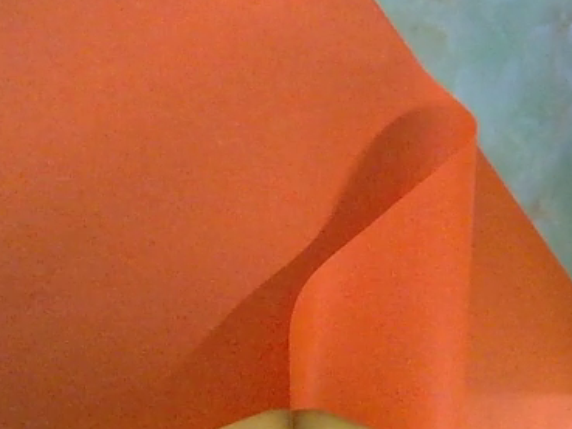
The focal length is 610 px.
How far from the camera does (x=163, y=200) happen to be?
3.73 inches

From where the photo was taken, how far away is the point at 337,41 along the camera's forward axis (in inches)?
4.29

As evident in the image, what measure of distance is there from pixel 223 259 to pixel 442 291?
1.62 inches

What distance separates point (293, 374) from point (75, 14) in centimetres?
6.6

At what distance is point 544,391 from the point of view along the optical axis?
4.67 inches

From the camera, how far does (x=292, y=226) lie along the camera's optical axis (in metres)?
0.10

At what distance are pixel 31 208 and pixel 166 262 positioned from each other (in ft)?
0.07

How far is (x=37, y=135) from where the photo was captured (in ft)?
0.29

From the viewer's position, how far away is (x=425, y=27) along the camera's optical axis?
0.12 metres

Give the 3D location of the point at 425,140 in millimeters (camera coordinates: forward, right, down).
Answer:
(114, 26, -14)

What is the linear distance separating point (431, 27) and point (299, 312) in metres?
0.06

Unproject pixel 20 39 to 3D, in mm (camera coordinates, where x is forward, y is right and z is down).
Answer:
(89, -39, -26)

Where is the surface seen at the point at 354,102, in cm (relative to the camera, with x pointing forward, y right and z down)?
(10.9, 1.2, -2.0)

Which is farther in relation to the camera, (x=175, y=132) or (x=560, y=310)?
(x=560, y=310)

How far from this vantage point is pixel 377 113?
0.363ft

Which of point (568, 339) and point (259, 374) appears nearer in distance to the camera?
point (259, 374)

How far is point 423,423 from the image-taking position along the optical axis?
0.352ft

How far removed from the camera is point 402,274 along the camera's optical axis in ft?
0.35

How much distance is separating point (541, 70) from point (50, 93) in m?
0.10

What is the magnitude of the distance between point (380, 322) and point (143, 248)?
1.67 inches

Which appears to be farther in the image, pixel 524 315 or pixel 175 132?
pixel 524 315
